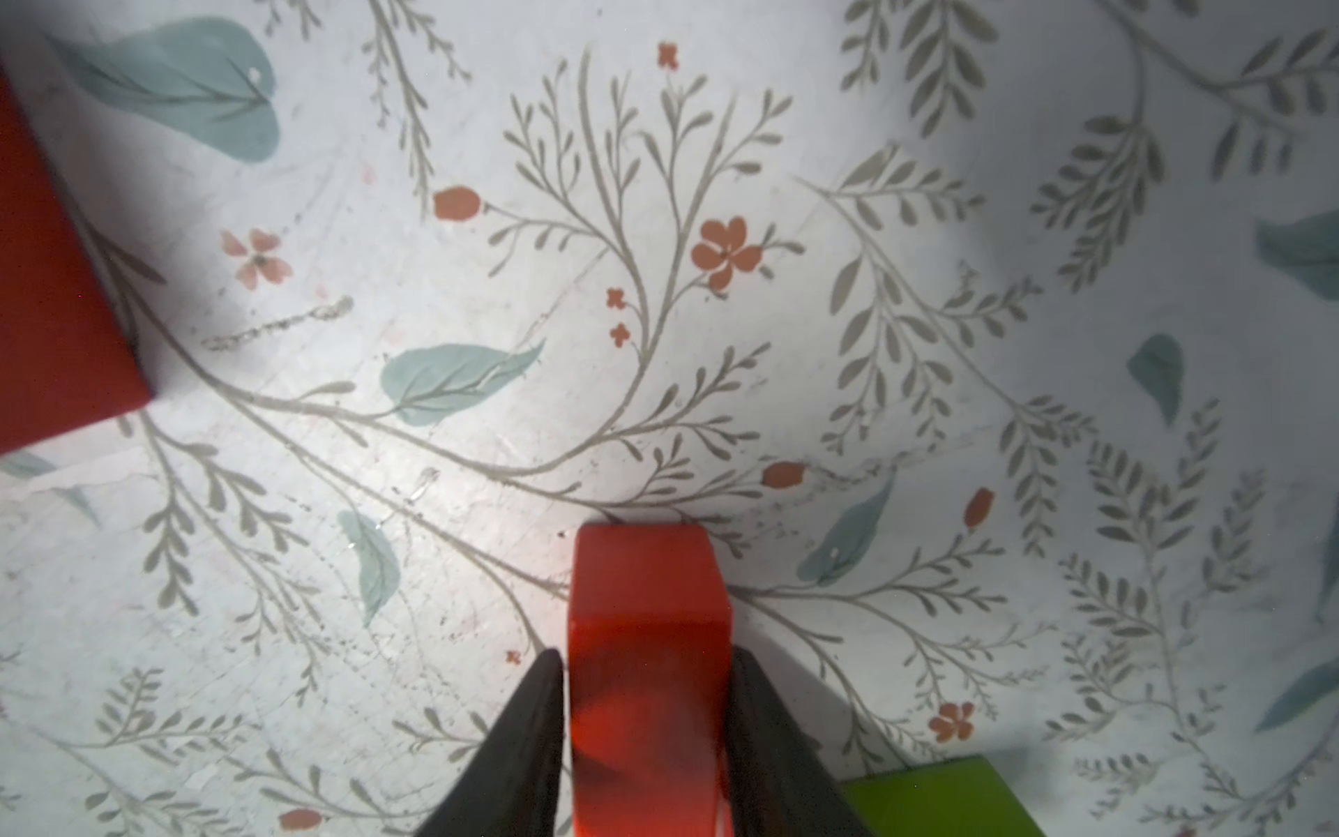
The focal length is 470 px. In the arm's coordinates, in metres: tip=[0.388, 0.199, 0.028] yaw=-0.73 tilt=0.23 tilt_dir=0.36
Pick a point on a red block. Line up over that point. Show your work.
Red block: at (648, 608)
Where the gripper would land: (651, 678)
Error right in the picture ≈ -0.002 m
Error up in the picture ≈ 0.021 m
Picture right, in the arm's axes = (cos(yaw), sin(yaw)) = (cos(-0.73), sin(-0.73)) = (0.745, -0.667)
Picture up, in the arm's axes = (-sin(yaw), cos(yaw)) = (0.667, 0.745)
Move = error right · picture right + error up · picture up = -0.002 · (0.745, -0.667) + 0.021 · (0.667, 0.745) = (0.013, 0.017) m
Goal = tip + move = (0.388, 0.199) + (0.013, 0.017) = (0.401, 0.216) m
Length of the move = √(0.013² + 0.017²) = 0.021 m
Lined up already (within 0.02 m)? 0.021 ≥ 0.02, so no
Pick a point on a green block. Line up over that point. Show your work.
Green block: at (941, 800)
Where the gripper would land: (651, 678)
Error right in the picture ≈ 0.082 m
Error up in the picture ≈ -0.056 m
Picture right, in the arm's axes = (cos(yaw), sin(yaw)) = (cos(-0.73), sin(-0.73)) = (0.745, -0.667)
Picture up, in the arm's axes = (-sin(yaw), cos(yaw)) = (0.667, 0.745)
Move = error right · picture right + error up · picture up = 0.082 · (0.745, -0.667) + (-0.056) · (0.667, 0.745) = (0.024, -0.096) m
Goal = tip + move = (0.388, 0.199) + (0.024, -0.096) = (0.412, 0.103) m
Length of the move = √(0.024² + (-0.096)²) = 0.099 m
Lined up already (within 0.02 m)? 0.099 ≥ 0.02, so no
